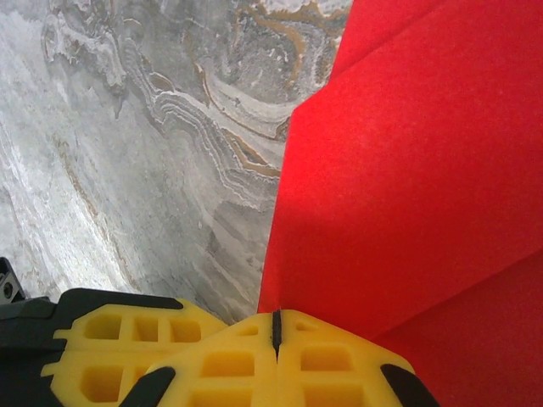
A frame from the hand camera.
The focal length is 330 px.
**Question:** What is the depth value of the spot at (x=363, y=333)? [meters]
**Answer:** about 0.079 meters

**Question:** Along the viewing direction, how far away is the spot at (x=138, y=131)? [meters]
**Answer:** about 0.146 meters

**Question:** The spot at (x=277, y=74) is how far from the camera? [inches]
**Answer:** about 3.6 inches

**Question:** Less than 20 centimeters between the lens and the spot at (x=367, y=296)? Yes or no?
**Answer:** yes

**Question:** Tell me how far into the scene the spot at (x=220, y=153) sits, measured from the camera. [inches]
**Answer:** about 4.5 inches

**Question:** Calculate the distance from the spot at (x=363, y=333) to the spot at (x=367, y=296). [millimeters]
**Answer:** about 10 millimeters

